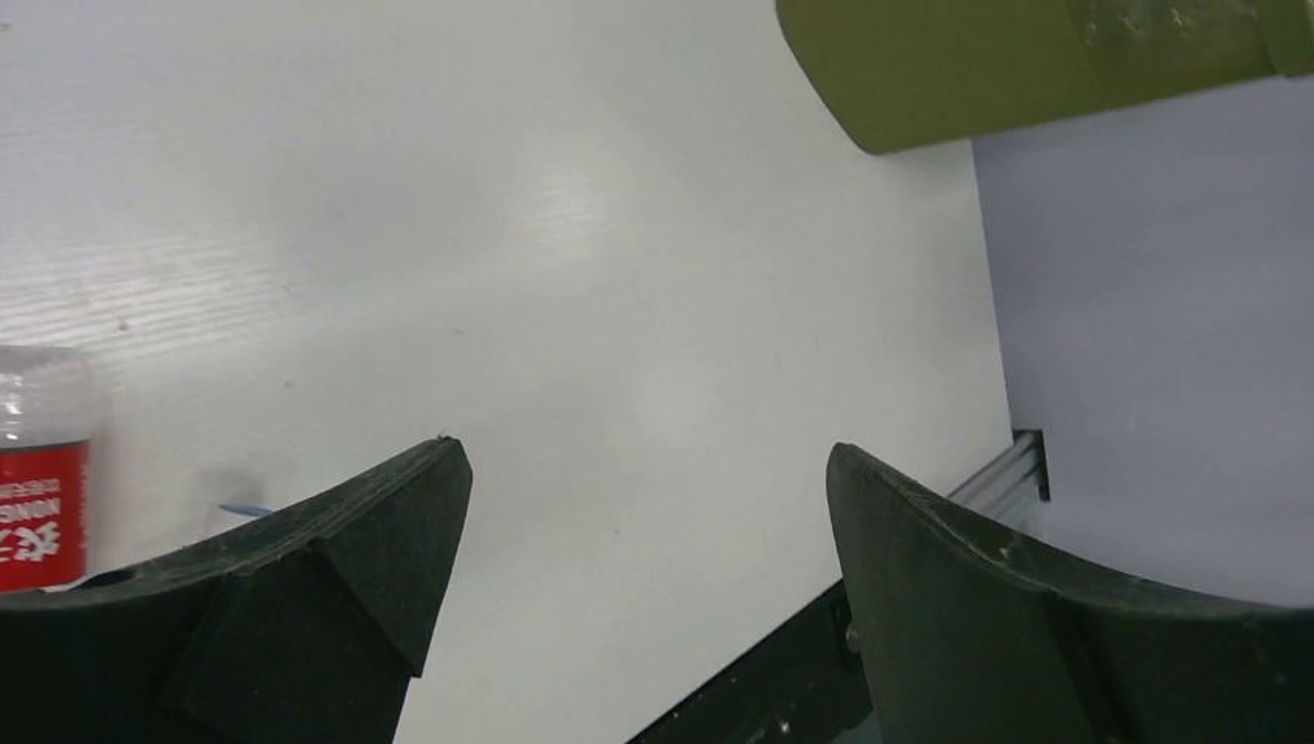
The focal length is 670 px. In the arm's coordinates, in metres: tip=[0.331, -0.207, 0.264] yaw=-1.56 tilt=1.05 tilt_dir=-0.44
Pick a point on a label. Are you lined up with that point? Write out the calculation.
Label: at (42, 471)
Where the gripper would land if lowered vertically: (371, 410)
Gap right in the picture ≈ -0.124 m
Gap up in the picture ≈ -0.018 m
Picture right, in the arm's axes = (cos(yaw), sin(yaw)) = (cos(-1.56), sin(-1.56)) = (0.011, -1.000)
Picture up, in the arm's axes = (-sin(yaw), cos(yaw)) = (1.000, 0.011)
Move = gap right × picture right + gap up × picture up = -0.124 × (0.011, -1.000) + (-0.018) × (1.000, 0.011) = (-0.019, 0.124) m
New position = tip + move = (0.331, -0.207) + (-0.019, 0.124) = (0.312, -0.083) m
Length of the move = √((-0.019)² + 0.124²) = 0.125 m
Lined up (within 0.02 m)? 0.125 ≥ 0.02, so no
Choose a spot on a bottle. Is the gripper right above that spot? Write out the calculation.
Bottle: at (47, 396)
Where the gripper would land if lowered vertically: (371, 410)
Gap right in the picture ≈ -0.126 m
Gap up in the picture ≈ 0.009 m
Picture right, in the arm's axes = (cos(yaw), sin(yaw)) = (cos(-1.56), sin(-1.56)) = (0.011, -1.000)
Picture up, in the arm's axes = (-sin(yaw), cos(yaw)) = (1.000, 0.011)
Move = gap right × picture right + gap up × picture up = -0.126 × (0.011, -1.000) + 0.009 × (1.000, 0.011) = (0.008, 0.126) m
New position = tip + move = (0.331, -0.207) + (0.008, 0.126) = (0.339, -0.081) m
Length of the move = √(0.008² + 0.126²) = 0.126 m
Lined up (within 0.02 m)? 0.126 ≥ 0.02, so no
